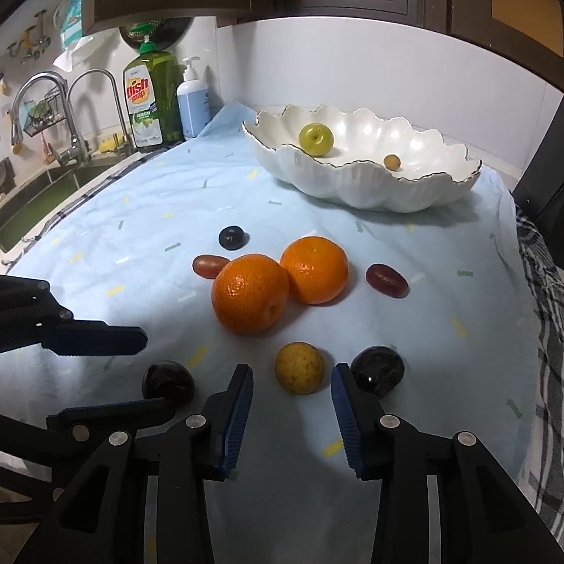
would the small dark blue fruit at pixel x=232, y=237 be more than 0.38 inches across yes
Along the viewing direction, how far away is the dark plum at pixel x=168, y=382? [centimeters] 11.9 centimeters
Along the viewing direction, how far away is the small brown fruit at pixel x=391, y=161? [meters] 0.302 meters
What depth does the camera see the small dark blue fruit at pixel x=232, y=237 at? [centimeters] 20.7 centimeters
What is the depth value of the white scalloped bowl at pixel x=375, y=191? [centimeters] 19.5 centimeters
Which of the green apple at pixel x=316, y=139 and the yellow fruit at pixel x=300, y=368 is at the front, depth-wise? the yellow fruit
